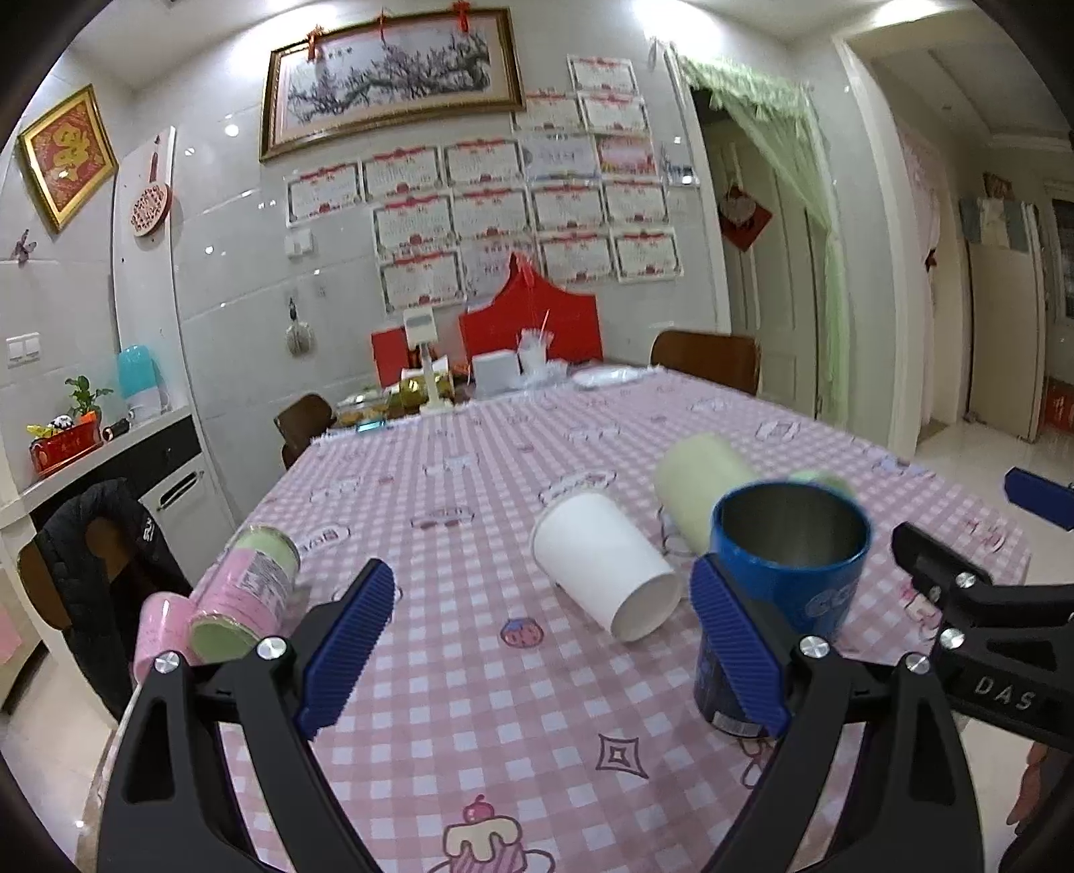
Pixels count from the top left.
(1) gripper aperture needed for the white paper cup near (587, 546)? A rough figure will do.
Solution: 6 cm, roughly.
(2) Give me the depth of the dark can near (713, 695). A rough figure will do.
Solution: Close to 15 cm.
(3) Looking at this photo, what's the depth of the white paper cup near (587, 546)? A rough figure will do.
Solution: I'd estimate 24 cm.
